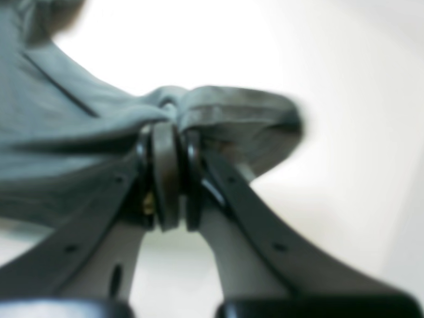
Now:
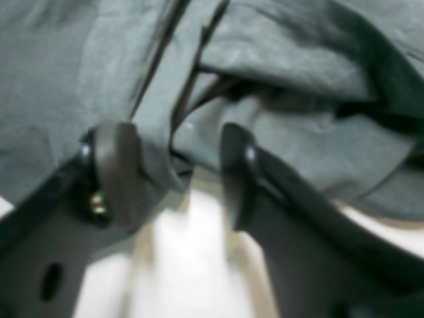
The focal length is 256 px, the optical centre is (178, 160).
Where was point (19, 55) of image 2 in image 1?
out of view
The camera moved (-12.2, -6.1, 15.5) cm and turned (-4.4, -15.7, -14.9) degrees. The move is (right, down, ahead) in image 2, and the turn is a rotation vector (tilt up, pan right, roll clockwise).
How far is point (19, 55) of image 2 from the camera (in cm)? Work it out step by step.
In image 1: out of view, so can't triangulate
Estimated depth ≈ 16.6 cm
